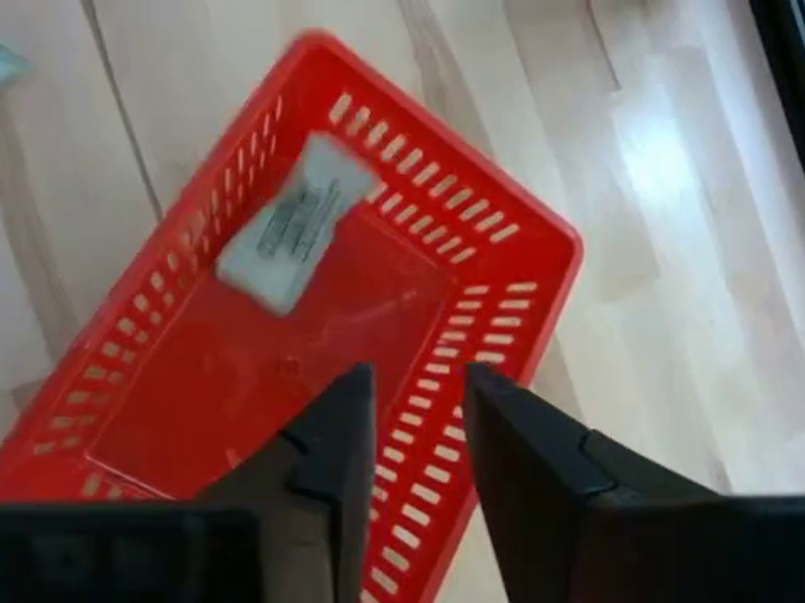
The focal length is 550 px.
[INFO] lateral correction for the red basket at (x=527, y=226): Right 39 mm.
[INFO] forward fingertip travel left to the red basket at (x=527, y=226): 85 mm.
